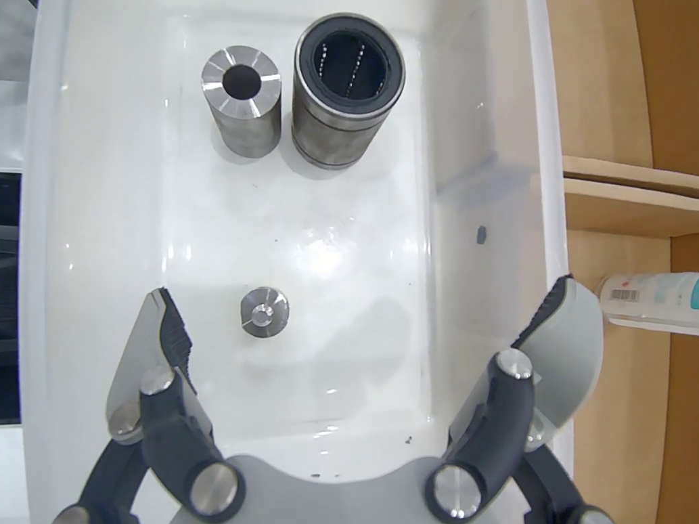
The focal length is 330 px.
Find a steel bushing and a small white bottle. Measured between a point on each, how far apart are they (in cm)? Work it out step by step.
Steel bushing: pixel (241, 97), depth ≈ 16.6 cm
Small white bottle: pixel (685, 300), depth ≈ 18.2 cm
Gap across the image ≈ 28.3 cm
Depth gap = 18.2 - 16.6 = 1.6 cm
Distance = √(gap across the image² + depth gap²) = √(28.3² + 1.6²) = 28.3 cm
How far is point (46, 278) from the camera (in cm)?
9.8
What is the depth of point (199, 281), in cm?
19.6
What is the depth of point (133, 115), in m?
0.189
